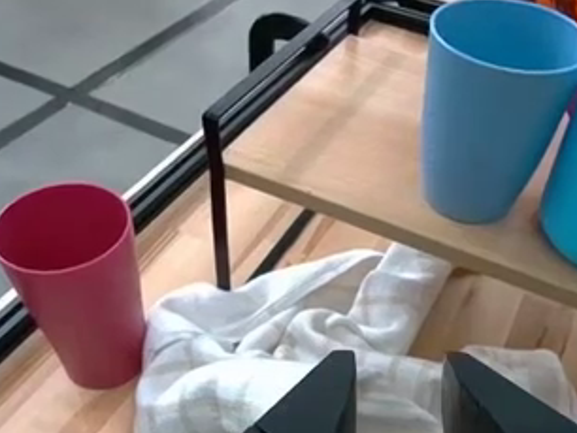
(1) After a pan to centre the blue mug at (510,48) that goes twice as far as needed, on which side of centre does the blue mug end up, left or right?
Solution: Left
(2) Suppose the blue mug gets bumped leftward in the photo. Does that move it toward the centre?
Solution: Yes
